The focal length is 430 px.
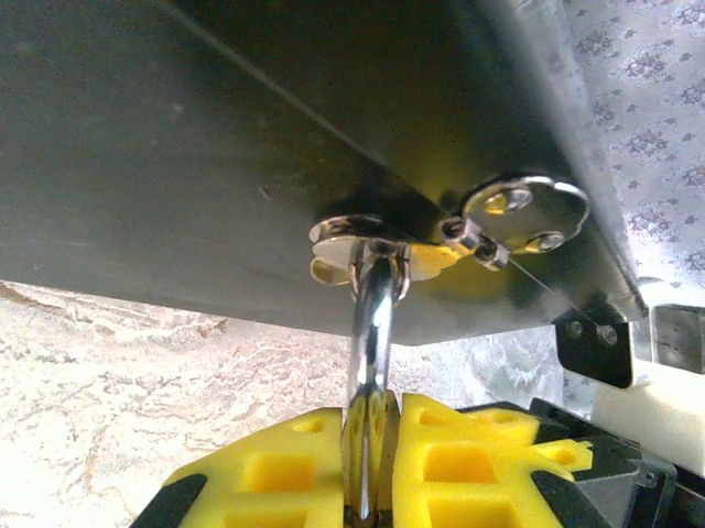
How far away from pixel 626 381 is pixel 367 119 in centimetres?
16.0

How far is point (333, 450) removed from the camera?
0.228ft

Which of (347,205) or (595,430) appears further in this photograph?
(595,430)

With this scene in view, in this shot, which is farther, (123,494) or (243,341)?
(243,341)

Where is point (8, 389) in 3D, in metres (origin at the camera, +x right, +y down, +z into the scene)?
(-0.084, 0.030, 0.102)

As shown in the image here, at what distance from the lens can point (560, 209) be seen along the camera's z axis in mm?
71

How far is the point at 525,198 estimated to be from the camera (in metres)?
0.07

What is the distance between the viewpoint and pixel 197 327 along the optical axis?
0.14 meters

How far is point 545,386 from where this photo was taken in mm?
498

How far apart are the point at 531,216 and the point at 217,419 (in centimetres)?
12.5

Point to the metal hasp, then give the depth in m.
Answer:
(331,231), 0.074 m

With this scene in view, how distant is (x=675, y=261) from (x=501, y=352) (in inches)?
15.03

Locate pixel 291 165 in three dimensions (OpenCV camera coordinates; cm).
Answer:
(-0.9, -1.4, 6.2)

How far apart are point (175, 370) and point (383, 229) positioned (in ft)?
0.32

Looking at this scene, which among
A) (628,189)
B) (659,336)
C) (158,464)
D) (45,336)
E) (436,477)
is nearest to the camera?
(436,477)

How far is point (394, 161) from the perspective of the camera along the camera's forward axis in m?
0.06

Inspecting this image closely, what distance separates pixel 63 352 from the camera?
0.11 m

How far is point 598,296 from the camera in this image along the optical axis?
134 mm
